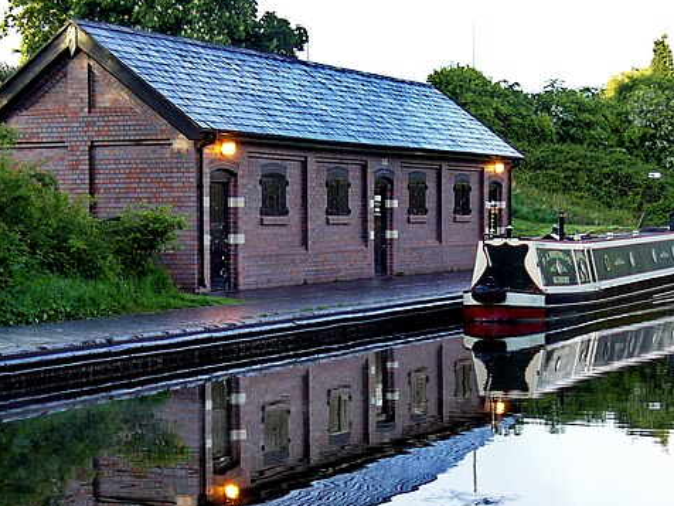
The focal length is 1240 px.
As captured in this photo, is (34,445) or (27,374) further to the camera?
(27,374)

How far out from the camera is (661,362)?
17.9 meters

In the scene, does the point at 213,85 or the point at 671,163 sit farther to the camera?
the point at 671,163

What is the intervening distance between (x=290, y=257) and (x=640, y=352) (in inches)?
391

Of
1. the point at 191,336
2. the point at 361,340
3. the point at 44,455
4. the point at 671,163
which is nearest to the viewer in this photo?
the point at 44,455

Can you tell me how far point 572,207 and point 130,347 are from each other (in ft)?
113

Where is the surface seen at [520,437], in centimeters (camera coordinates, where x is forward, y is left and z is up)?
(1220, -181, -182)

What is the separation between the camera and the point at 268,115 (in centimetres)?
2676

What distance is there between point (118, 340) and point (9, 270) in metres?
3.60

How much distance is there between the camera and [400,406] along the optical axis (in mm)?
14204

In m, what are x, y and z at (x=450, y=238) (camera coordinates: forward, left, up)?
(34.00, -3.12, 0.39)

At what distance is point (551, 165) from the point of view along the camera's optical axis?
168 feet

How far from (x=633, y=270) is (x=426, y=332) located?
7.05 metres

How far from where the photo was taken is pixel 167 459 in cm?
1105

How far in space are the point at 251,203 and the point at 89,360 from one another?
10.5m

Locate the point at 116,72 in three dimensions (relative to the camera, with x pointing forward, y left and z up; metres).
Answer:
(24.80, 4.37, 3.56)

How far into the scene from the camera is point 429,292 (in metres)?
25.2

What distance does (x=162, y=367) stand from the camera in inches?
656

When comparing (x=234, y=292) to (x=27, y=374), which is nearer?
(x=27, y=374)

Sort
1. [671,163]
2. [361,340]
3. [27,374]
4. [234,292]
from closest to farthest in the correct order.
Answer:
[27,374], [361,340], [234,292], [671,163]

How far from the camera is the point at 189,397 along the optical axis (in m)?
14.5

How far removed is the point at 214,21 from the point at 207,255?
25622 millimetres

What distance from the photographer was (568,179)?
167ft
